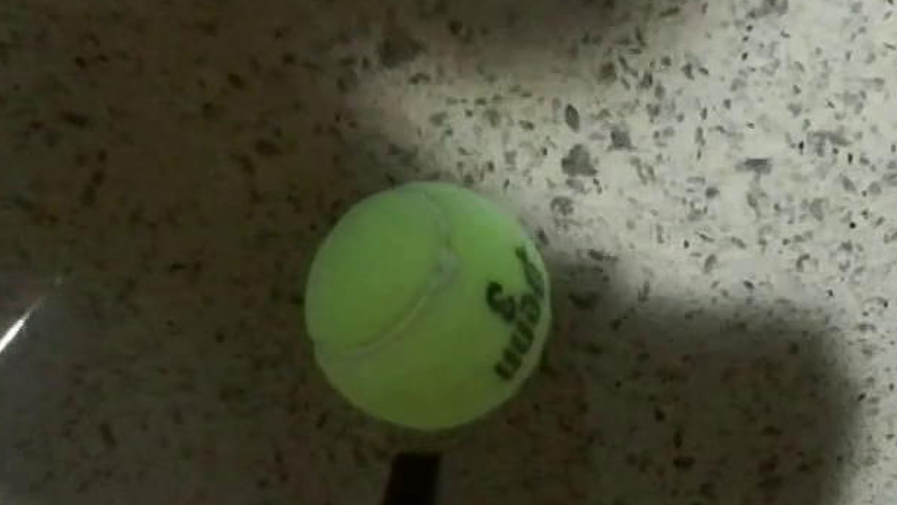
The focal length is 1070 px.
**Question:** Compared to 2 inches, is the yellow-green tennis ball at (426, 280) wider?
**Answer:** yes

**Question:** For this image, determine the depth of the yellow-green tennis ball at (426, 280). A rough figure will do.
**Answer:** About 11 inches.

